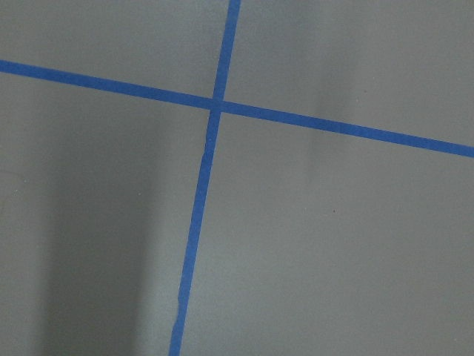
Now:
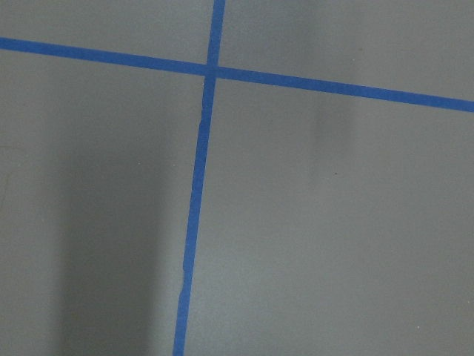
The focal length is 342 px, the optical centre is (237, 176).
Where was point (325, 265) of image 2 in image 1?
[319, 300]
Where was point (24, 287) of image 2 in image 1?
[15, 314]
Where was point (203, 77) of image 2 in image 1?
[208, 111]
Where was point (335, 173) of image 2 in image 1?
[333, 211]
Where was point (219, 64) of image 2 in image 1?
[225, 99]
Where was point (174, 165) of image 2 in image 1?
[175, 197]
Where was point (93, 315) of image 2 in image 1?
[86, 344]
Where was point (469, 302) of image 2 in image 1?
[455, 339]
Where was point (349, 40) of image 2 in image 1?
[352, 81]
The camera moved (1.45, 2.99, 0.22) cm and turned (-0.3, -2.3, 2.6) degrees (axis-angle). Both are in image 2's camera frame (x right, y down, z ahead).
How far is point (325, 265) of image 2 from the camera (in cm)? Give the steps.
Match in image 1: (319, 300)
Lens distortion: small
Without the rotation = (319, 300) rotated by (0.3, 2.3, -2.6) degrees = (339, 295)
Parallax in y = 295 - 265 = 30 px
Pixels from centre = 295 - 176 = 119 px
Depth = (focal length · move down - pixels from centre · move ahead) / parallax = (342 · 2.99 - 119 · 0.22) / 30 = (1022.58 - 26.18) / 30 = 996.4 / 30 = 33.2 cm
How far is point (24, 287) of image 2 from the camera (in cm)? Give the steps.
Match in image 1: (15, 314)
Lens distortion: small
Without the rotation = (15, 314) rotated by (0.3, 2.3, -2.6) degrees = (41, 318)
Parallax in y = 318 - 287 = 31 px
Pixels from centre = 318 - 176 = 142 px
Depth = (focal length · move down - pixels from centre · move ahead) / parallax = (342 · 2.99 - 142 · 0.22) / 31 = (1022.58 - 31.24) / 31 = 991.34 / 31 = 32.0 cm
